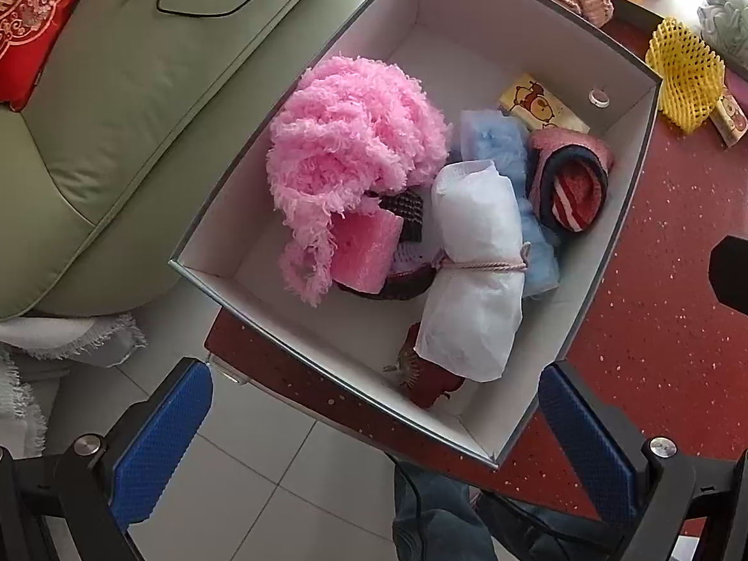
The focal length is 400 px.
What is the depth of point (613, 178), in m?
0.23
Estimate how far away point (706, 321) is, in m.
0.28
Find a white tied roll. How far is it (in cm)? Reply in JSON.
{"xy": [473, 308], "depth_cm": 20.7}
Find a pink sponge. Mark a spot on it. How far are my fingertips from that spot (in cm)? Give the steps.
Where the fingertips would meet: at (371, 351), depth ≈ 13.1 cm
Pink sponge: at (367, 234), depth ≈ 21.3 cm
Forward = object depth - fingertip depth = 21.3 - 13.1 = 8.2 cm
Right of the fingertips ≈ -0.2 cm
Down from the fingertips ≈ -4.2 cm
Distance = sqrt(forward^2 + right^2 + down^2) = sqrt(8.2^2 + (-0.2)^2 + (-4.2)^2) = 9.2 cm
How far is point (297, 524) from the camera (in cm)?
76.1
